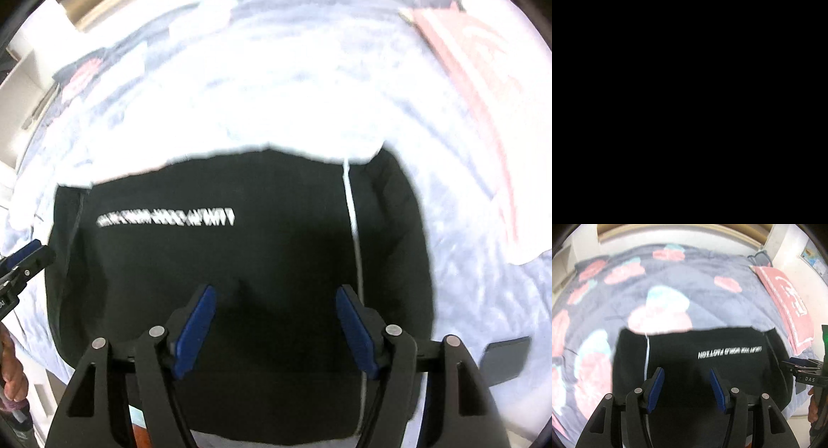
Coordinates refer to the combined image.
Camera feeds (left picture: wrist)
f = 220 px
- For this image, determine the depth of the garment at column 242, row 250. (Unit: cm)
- Depth: 20.4cm.
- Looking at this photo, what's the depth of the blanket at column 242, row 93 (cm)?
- That's 36.3cm.
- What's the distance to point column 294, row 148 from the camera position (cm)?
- It's roughly 31.8cm from the lens.
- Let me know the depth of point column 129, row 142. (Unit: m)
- The camera is 0.356m from point column 129, row 142.
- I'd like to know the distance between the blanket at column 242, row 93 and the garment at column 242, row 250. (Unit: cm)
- Looks like 31.8cm.
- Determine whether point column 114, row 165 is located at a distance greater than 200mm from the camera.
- Yes
